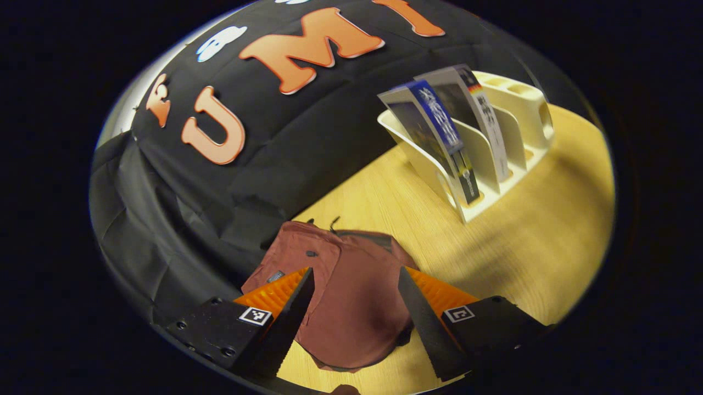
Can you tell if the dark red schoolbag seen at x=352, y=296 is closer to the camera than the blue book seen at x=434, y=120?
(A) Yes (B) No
(B)
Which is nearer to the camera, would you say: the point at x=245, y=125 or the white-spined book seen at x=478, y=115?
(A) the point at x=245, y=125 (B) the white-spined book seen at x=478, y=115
(B)
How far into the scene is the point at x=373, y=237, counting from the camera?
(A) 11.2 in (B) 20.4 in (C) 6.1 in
(A)
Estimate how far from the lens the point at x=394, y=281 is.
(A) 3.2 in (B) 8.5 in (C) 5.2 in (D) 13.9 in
(B)
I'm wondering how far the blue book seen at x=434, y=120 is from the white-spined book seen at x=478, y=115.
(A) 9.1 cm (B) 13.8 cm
(A)
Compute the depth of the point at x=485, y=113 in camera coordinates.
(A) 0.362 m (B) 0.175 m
(B)
